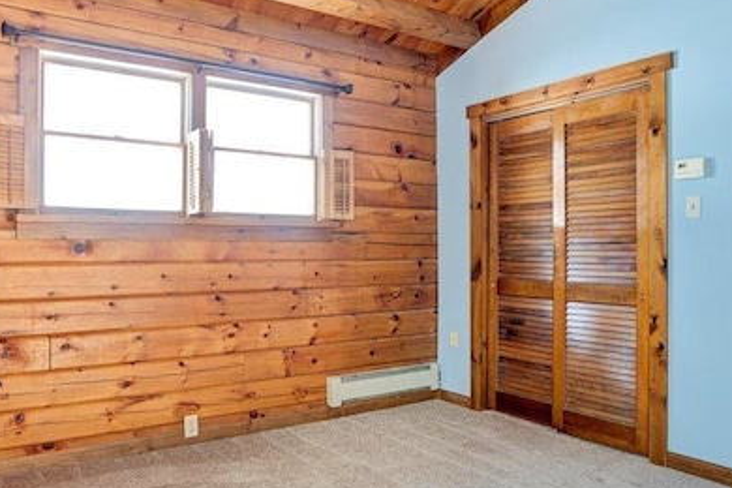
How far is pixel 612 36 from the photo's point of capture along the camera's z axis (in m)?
3.60

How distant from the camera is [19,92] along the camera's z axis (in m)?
2.99

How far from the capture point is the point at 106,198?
3247mm

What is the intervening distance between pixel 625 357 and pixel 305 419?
199 cm

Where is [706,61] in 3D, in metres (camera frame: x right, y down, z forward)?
(1.68, -0.89, 3.15)

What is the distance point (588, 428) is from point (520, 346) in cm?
69

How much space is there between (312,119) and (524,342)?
2053 millimetres

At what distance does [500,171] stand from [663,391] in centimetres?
178

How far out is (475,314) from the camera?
14.1 feet

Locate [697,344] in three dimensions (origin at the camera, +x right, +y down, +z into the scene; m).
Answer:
(1.68, 0.52, 3.11)

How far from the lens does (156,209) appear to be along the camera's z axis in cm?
339

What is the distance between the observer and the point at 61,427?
9.93 feet

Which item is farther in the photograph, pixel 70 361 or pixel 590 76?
pixel 590 76

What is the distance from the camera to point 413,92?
4583 millimetres

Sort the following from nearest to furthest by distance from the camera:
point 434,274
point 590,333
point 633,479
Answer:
point 633,479, point 590,333, point 434,274

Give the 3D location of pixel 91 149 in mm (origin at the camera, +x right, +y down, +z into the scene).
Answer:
(-1466, -497, 3205)

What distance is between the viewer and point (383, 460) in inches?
125

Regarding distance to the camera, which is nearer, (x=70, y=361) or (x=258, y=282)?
(x=70, y=361)

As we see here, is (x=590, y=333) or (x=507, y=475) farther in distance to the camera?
(x=590, y=333)

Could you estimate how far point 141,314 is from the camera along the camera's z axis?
130 inches

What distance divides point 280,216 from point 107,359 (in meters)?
1.34

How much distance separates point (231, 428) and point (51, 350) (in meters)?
1.14

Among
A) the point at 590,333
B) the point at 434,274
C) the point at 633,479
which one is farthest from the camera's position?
the point at 434,274
